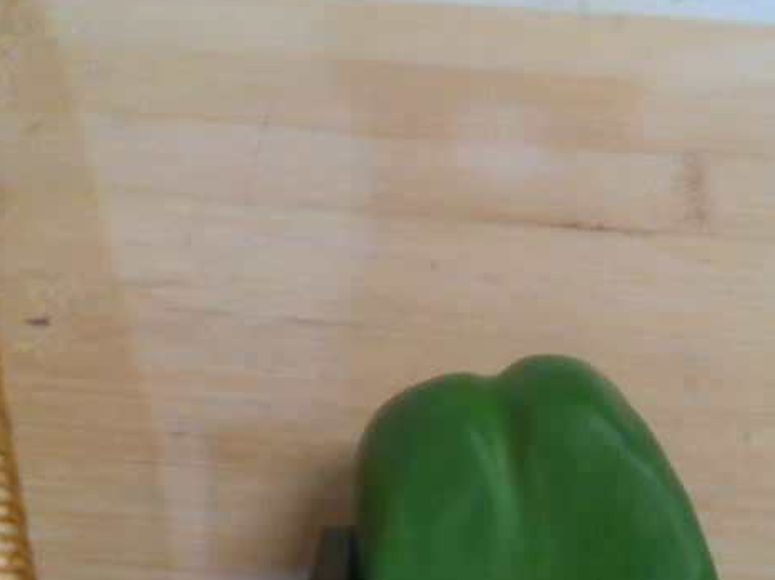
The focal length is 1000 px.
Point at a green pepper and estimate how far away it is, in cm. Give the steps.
Location: (541, 529)
Edges: (359, 554), (697, 520)
Apparent span = √((697 − 359)² + (554 − 520)²) = 340 px
True span ≈ 5.8 cm
Distance = focal length × true span / apparent span = 1000 × 5.8 / 340 = 17.1 cm
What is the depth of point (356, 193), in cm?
26.2
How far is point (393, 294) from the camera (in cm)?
25.1
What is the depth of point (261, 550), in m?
0.227
